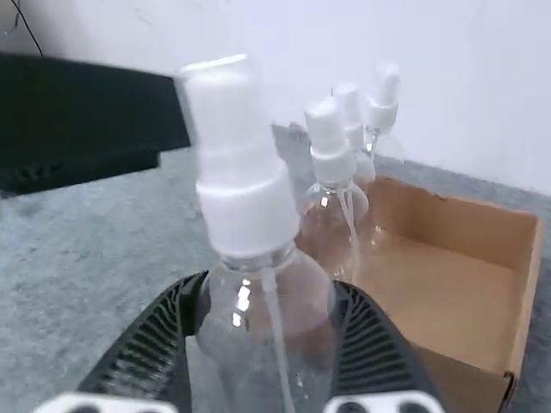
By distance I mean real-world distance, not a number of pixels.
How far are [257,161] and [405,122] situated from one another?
0.424 metres

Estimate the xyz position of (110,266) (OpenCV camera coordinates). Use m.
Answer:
(-0.145, 0.050, 0.327)

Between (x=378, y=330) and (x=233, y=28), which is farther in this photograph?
(x=233, y=28)

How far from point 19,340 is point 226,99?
10.99 inches

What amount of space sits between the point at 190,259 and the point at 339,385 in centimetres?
25.9

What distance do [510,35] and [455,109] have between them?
0.086 m

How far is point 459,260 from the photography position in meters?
0.311

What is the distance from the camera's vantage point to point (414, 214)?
0.331 metres

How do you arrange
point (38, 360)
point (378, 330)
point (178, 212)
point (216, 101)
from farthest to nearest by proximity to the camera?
point (178, 212)
point (38, 360)
point (378, 330)
point (216, 101)

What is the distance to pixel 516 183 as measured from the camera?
0.412 m

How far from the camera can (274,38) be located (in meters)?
0.545

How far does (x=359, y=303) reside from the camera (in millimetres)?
112

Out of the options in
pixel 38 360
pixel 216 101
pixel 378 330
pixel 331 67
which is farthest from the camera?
pixel 331 67

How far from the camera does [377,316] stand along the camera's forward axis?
4.09 inches

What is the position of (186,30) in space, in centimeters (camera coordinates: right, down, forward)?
(-16.4, -29.8, 65.6)

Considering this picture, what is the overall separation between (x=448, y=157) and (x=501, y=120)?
6.9 cm

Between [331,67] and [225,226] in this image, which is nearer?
[225,226]

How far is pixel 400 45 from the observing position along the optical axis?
1.419 ft

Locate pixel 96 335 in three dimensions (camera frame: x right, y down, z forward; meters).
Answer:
(-0.128, 0.088, 0.268)

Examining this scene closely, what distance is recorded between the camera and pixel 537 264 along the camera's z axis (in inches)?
9.22

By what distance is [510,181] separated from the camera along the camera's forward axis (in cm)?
41.6

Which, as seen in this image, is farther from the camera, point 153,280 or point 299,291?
point 153,280

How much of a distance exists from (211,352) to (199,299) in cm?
1.5
